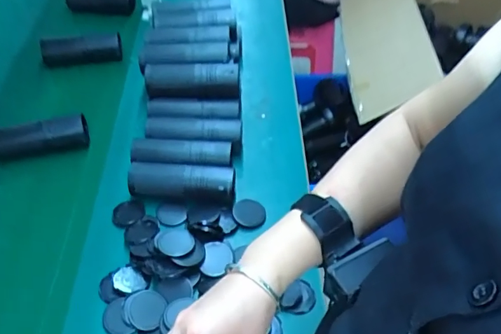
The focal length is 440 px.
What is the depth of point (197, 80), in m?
0.746
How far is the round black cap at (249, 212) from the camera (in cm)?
67.7
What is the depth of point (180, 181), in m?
0.671
